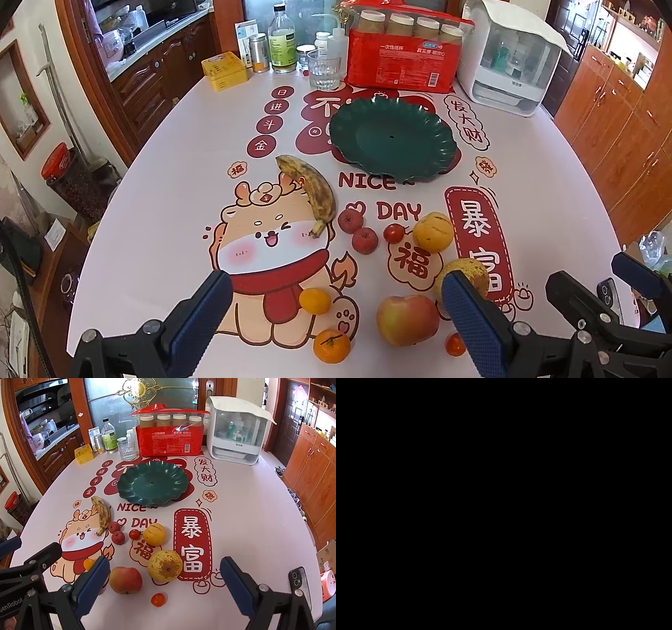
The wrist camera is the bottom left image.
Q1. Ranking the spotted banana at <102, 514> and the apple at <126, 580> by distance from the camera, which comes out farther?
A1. the spotted banana

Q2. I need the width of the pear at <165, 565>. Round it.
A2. 7 cm

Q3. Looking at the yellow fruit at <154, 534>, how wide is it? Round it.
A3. 5 cm

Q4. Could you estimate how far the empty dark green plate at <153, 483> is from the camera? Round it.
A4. 49 cm

